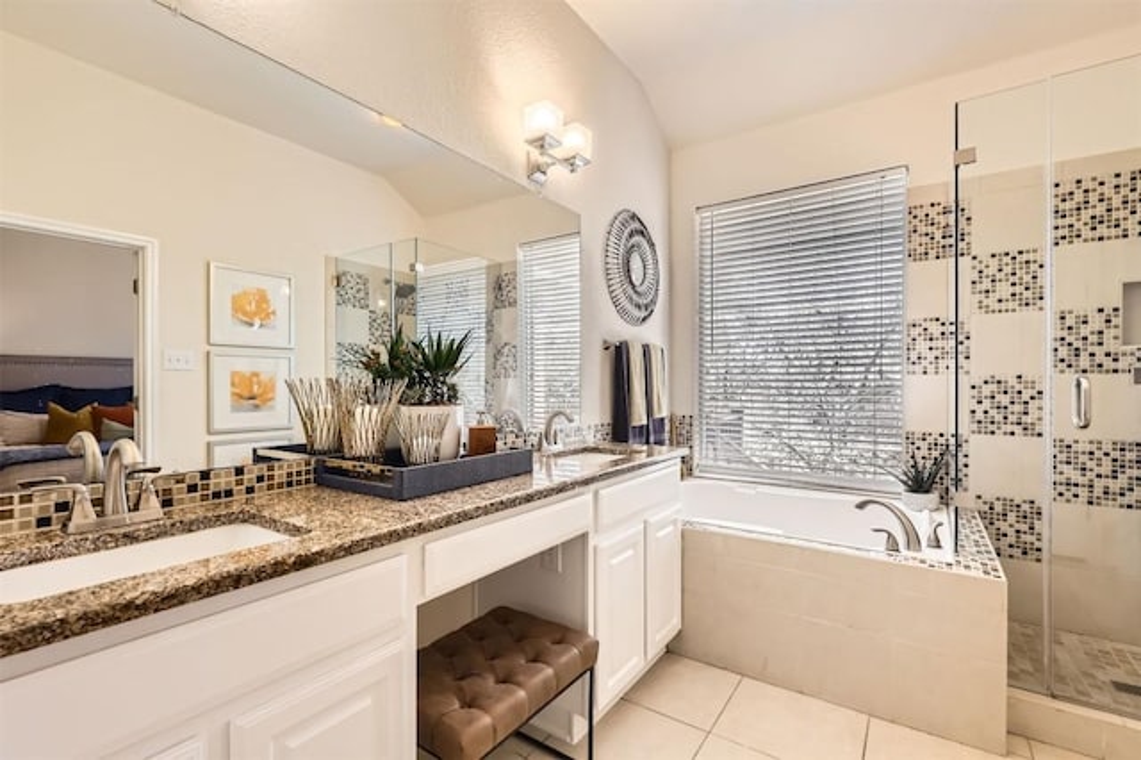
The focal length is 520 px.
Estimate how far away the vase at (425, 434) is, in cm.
158.5
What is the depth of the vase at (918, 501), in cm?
246.3
